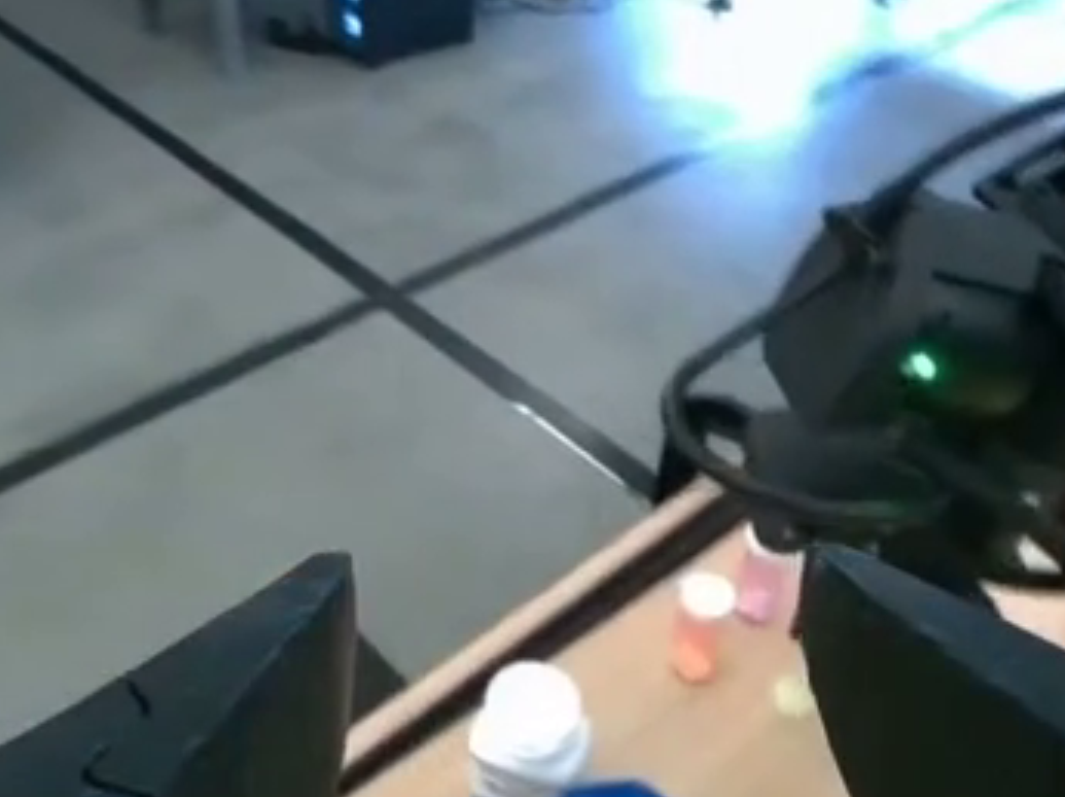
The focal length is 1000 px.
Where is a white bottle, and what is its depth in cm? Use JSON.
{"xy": [532, 730], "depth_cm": 41.0}
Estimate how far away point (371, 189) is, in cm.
278.6
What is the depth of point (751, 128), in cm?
307.5
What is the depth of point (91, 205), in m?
2.73
